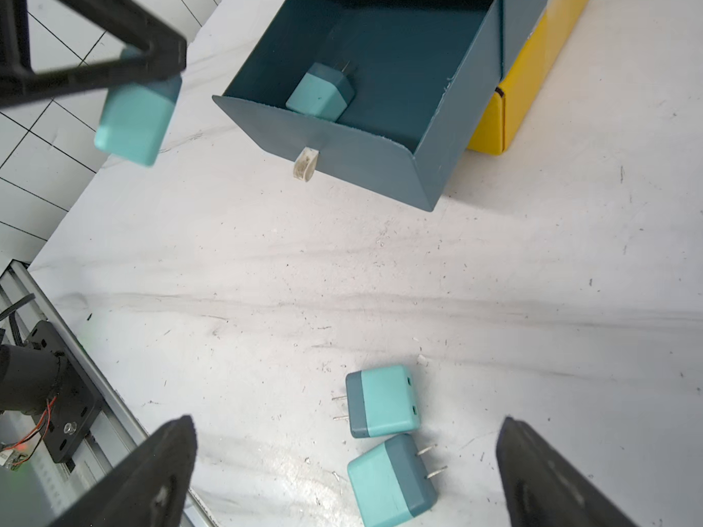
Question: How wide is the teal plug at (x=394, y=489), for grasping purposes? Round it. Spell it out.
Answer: five centimetres

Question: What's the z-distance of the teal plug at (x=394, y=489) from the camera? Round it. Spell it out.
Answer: twenty-one centimetres

